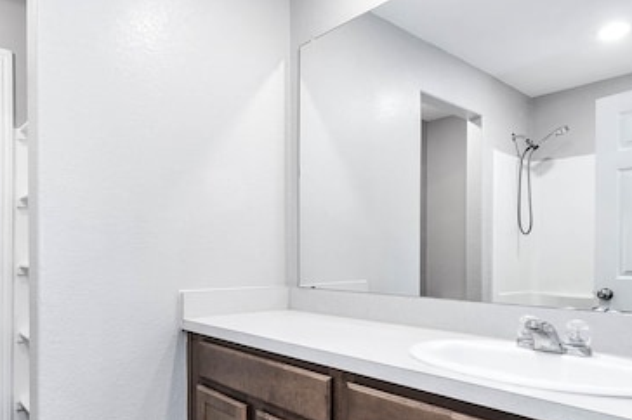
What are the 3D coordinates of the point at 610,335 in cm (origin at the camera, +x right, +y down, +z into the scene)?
(73, 33, 134)

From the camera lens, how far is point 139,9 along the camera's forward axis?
5.52ft

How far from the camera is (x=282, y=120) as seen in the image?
7.06 feet

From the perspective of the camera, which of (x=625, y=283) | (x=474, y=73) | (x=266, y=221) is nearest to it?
(x=625, y=283)

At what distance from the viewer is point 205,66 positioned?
1867 millimetres

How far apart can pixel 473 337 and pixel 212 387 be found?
2.79ft

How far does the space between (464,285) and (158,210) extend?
1.06 metres

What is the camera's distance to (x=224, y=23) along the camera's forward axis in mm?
1955

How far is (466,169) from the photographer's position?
171 centimetres

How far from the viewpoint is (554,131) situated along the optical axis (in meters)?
1.51

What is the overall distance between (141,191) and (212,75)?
56 cm

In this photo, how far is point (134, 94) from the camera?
164cm

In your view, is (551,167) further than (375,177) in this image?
No

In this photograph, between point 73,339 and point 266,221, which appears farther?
point 266,221

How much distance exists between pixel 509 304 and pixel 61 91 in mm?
1514

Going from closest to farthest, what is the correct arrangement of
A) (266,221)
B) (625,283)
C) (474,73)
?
1. (625,283)
2. (474,73)
3. (266,221)

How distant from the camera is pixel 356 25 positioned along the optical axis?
1.99m

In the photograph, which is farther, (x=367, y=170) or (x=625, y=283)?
(x=367, y=170)

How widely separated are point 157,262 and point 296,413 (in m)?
0.72

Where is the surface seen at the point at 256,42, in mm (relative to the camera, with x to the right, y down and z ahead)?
(-264, -687, 2068)

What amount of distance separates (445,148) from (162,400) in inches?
52.0

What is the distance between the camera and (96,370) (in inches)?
57.0

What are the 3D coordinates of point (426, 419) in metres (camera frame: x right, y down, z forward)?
(0.23, 0.44, 1.03)
